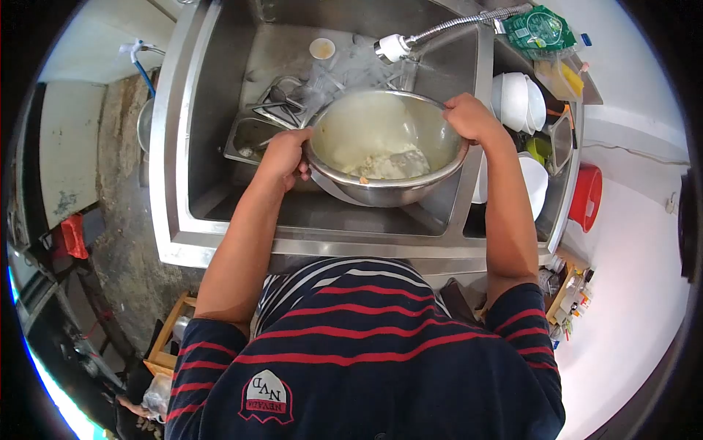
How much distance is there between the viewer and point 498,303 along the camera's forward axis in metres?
0.285

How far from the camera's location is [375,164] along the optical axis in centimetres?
44.0

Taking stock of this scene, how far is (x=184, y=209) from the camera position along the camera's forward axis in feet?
1.005

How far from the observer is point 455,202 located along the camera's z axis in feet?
1.422

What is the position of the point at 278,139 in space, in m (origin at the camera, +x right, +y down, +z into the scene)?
(-0.107, -0.123, 0.293)

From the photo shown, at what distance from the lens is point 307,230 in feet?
1.239

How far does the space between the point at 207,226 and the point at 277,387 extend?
293mm

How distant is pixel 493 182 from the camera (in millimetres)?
276

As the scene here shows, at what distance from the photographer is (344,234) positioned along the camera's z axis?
1.293 ft

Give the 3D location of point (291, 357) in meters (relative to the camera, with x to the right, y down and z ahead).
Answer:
(-0.056, 0.121, 0.176)

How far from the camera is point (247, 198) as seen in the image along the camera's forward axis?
11.06 inches

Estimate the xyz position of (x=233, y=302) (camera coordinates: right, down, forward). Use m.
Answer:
(-0.163, 0.105, 0.263)

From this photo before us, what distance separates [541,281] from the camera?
1388 millimetres
